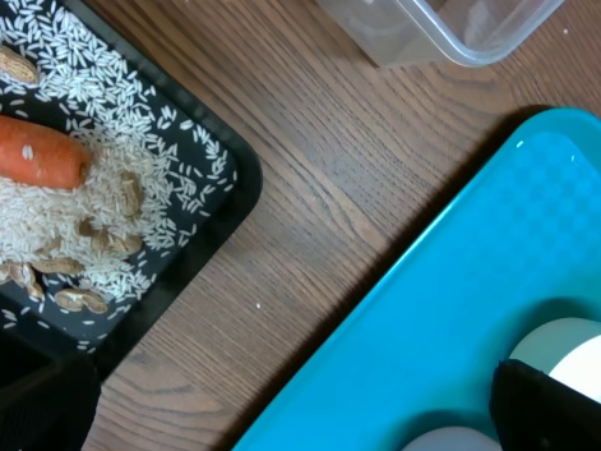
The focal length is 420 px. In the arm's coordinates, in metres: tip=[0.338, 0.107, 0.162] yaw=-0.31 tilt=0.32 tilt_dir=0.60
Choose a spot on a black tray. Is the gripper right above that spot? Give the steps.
Black tray: at (49, 344)
Spot straight below the gripper: (241, 227)
Error right in the image ≈ -0.117 m
Error up in the image ≈ -0.069 m
Image right, in the arm's axes = (cos(yaw), sin(yaw)) = (cos(-0.31), sin(-0.31)) = (0.952, -0.305)
Image up, in the arm's axes = (-sin(yaw), cos(yaw)) = (0.305, 0.952)
Move = error right · image right + error up · image up = -0.117 · (0.952, -0.305) + (-0.069) · (0.305, 0.952) = (-0.132, -0.030) m
New position = tip + move = (0.338, 0.107) + (-0.132, -0.030) = (0.206, 0.077) m
Distance to move = √((-0.132)² + (-0.030)²) = 0.135 m
Lined up (within 0.02 m)? 0.135 ≥ 0.02, so no
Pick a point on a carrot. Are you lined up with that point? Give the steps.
Carrot: at (21, 150)
Spot straight below the gripper: (241, 227)
Error right in the image ≈ -0.106 m
Error up in the image ≈ 0.047 m
Image right, in the arm's axes = (cos(yaw), sin(yaw)) = (cos(-0.31), sin(-0.31)) = (0.952, -0.305)
Image up, in the arm's axes = (-sin(yaw), cos(yaw)) = (0.305, 0.952)
Move = error right · image right + error up · image up = -0.106 · (0.952, -0.305) + 0.047 · (0.305, 0.952) = (-0.087, 0.077) m
New position = tip + move = (0.338, 0.107) + (-0.087, 0.077) = (0.251, 0.184) m
Distance to move = √((-0.087)² + 0.077²) = 0.116 m
Lined up (within 0.02 m)? 0.116 ≥ 0.02, so no
